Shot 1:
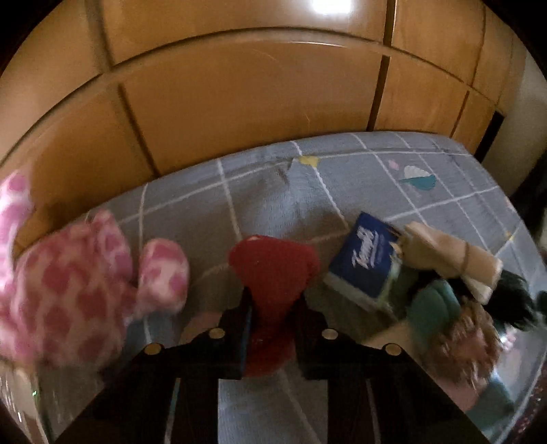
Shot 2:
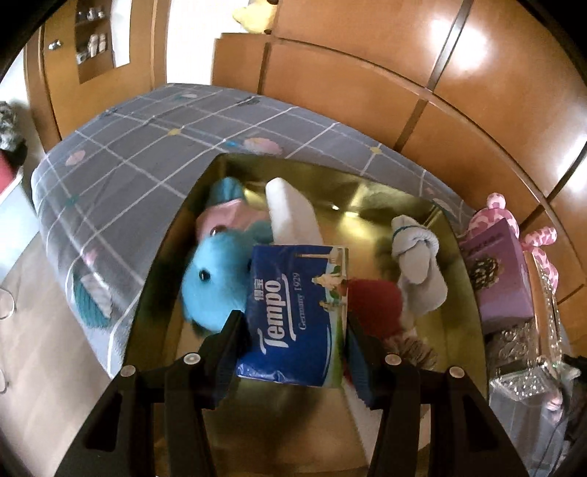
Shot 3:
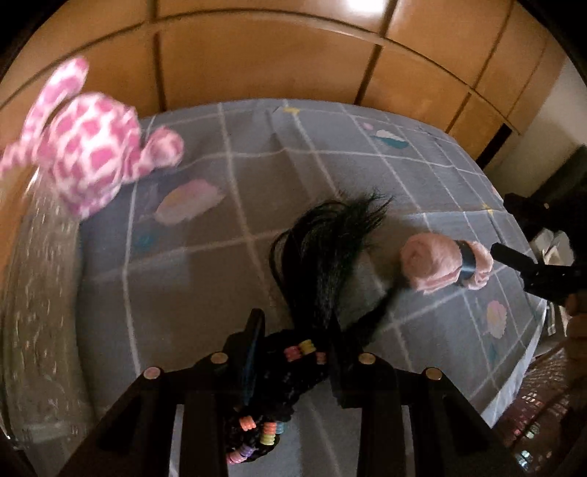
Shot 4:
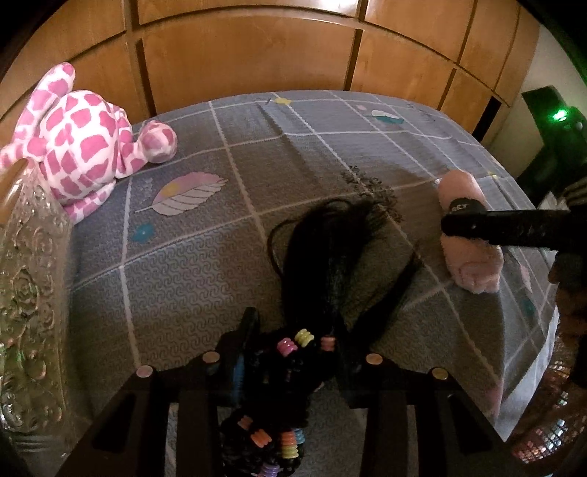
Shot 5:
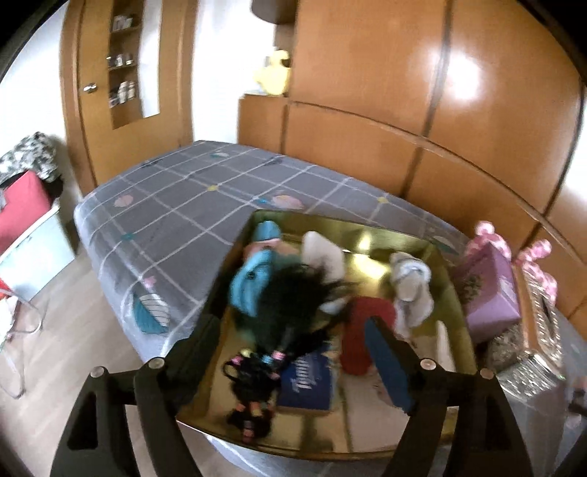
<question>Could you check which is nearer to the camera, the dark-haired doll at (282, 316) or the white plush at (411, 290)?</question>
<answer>the dark-haired doll</answer>
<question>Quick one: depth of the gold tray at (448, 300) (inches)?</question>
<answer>9.3 in</answer>
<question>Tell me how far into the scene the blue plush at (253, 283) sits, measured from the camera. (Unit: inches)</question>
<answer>8.1 in</answer>
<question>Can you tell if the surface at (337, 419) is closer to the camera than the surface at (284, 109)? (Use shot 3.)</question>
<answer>yes</answer>
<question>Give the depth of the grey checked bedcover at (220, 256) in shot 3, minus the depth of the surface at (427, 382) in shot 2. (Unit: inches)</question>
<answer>4.0 in</answer>
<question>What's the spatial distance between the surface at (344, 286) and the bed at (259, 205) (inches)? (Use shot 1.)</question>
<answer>4.5 in</answer>
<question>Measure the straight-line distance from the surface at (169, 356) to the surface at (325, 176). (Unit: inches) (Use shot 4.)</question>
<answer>7.3 in</answer>
